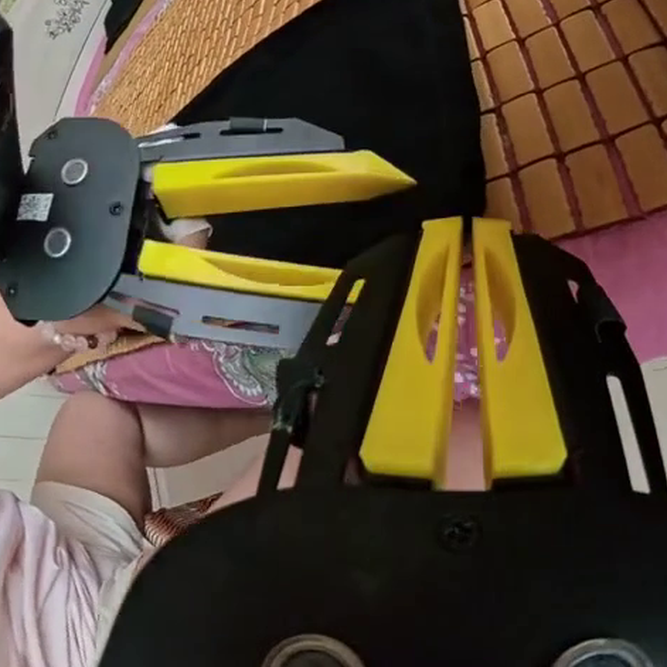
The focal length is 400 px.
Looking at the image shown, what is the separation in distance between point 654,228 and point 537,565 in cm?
16.4

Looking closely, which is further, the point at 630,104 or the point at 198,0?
the point at 198,0

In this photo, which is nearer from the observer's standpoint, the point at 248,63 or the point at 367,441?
the point at 367,441

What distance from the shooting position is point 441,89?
208 millimetres

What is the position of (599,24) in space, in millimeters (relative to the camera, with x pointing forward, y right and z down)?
(134, 137, -163)

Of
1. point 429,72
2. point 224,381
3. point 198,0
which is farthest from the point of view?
point 198,0

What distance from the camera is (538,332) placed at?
0.075 metres

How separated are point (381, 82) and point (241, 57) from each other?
0.818ft

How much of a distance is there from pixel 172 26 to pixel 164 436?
0.879 metres

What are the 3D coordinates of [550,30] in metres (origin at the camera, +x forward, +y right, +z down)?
(0.156, 0.117, -0.171)

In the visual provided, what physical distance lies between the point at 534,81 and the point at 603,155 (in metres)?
0.064

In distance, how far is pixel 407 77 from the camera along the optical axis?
22.6 centimetres

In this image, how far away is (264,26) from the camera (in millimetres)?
390

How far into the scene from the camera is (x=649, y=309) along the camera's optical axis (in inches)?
5.86

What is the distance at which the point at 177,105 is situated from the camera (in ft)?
1.848

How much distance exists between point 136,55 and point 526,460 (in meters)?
1.300

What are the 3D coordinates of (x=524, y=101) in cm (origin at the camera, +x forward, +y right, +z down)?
(17.2, 10.1, -12.5)

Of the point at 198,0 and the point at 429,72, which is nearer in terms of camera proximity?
the point at 429,72

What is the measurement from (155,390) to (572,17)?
0.621 metres

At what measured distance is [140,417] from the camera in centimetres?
82.7

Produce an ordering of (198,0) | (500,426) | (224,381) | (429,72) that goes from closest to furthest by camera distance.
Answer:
(500,426) < (429,72) < (224,381) < (198,0)

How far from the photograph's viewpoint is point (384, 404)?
0.243 ft

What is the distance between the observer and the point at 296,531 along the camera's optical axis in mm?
57
